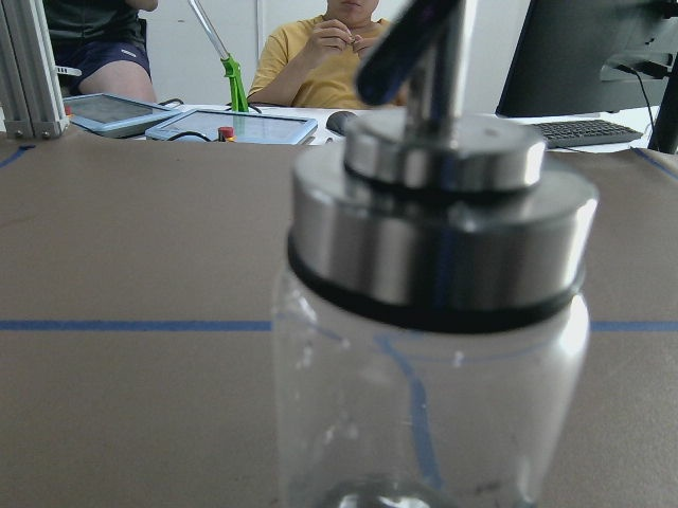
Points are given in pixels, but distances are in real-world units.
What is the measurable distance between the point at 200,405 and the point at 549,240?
18.6cm

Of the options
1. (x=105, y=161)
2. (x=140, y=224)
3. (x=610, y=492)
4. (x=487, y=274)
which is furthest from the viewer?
(x=105, y=161)

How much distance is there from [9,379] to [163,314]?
0.09 metres

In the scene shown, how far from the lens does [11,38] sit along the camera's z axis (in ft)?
1.81

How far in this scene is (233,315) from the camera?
319mm

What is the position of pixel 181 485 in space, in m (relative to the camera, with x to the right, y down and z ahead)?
(-0.068, 0.100, 0.211)

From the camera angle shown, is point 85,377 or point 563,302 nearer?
point 563,302

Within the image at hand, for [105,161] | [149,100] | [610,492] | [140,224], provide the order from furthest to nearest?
[149,100], [105,161], [140,224], [610,492]

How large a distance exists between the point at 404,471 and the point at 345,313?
0.06 metres

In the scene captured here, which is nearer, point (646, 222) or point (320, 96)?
point (646, 222)

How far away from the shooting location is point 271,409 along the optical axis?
0.824 ft

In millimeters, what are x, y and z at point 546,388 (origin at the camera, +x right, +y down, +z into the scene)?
(77, 51, 184)

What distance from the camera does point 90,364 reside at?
27.3 centimetres

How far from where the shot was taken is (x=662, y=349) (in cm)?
31.0

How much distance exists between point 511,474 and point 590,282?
0.800 ft

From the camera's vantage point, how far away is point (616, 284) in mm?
379

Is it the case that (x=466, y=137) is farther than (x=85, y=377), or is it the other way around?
(x=85, y=377)

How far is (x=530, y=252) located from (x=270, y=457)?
15.1 centimetres

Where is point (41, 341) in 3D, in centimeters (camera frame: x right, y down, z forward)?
(-17.6, 5.2, 28.8)

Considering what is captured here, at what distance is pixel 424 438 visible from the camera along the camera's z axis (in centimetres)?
17.7

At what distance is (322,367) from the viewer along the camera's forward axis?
7.23 inches

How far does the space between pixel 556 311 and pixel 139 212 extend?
1.271 feet

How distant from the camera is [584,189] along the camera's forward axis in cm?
18.5
